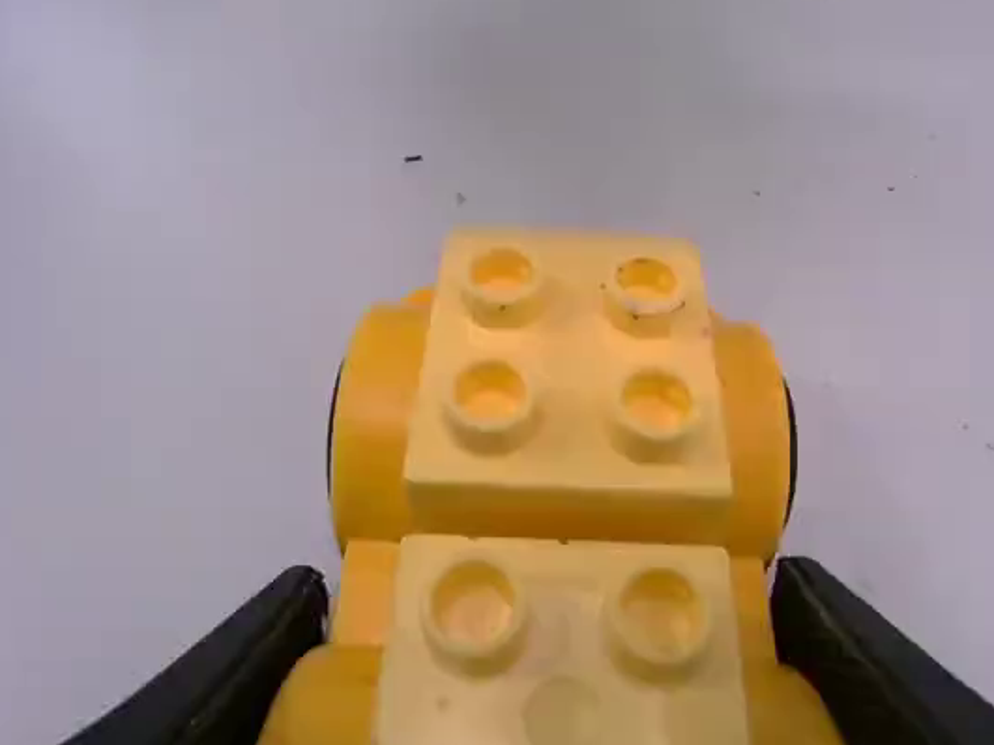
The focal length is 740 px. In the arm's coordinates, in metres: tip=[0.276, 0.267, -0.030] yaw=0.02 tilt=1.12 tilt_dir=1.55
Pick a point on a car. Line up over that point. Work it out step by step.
Car: at (571, 459)
Going straight down, the gripper lands at: (557, 605)
Offset right in the image ≈ -0.001 m
Offset up in the image ≈ 0.004 m
Image right, in the arm's axes = (cos(yaw), sin(yaw)) = (cos(0.02), sin(0.02)) = (1.000, 0.020)
Image up, in the arm's axes = (-sin(yaw), cos(yaw)) = (-0.020, 1.000)
Move = offset right * image right + offset up * image up = -0.001 * (1.000, 0.020) + 0.004 * (-0.020, 1.000) = (-0.001, 0.004) m
New position = tip + move = (0.276, 0.267) + (-0.001, 0.004) = (0.275, 0.271) m
Distance to move = sqrt((-0.001)^2 + 0.004^2) = 0.004 m
Lined up before moving (within 0.02 m)? 0.004 < 0.02, so yes
